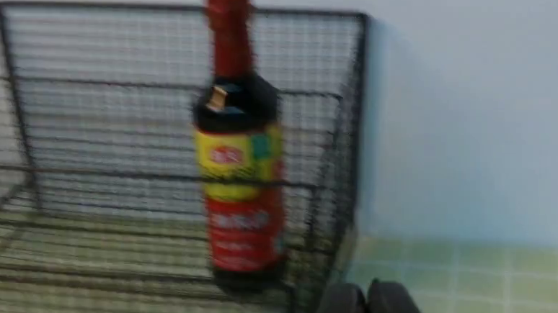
Quick sanity check: the point at 73,91 more than 30 centimetres out from the camera?
A: Yes B: No
Answer:
A
Quick one: depth of the point at 387,209?
A: 64 centimetres B: 119 centimetres
Answer:
A
Give the depth of the point at 241,255 relative to the camera.
A: 92 centimetres B: 51 centimetres
Answer:
B
How far does the camera sit from the point at 546,253?
A: 104 centimetres B: 61 centimetres
Answer:
B
Say whether the point at 393,241 sits closer to the lens than the point at 218,37 does.
A: Yes B: No
Answer:
B
Can you tell how far the point at 197,208 is from the camera?
A: 36 centimetres B: 274 centimetres C: 70 centimetres D: 139 centimetres
Answer:
C
